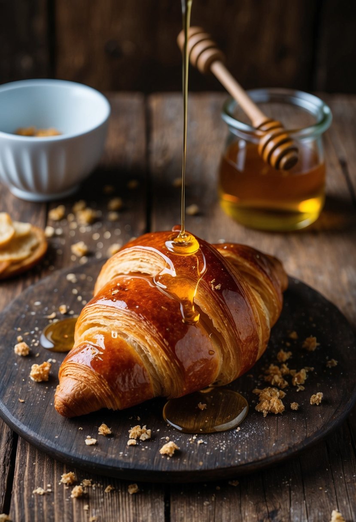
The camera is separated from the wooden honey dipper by 68.6 cm.
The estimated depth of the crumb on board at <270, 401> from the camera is 54.8 cm.
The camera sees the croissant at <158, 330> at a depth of 53.3 cm.
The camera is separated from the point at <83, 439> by 52.5 cm.
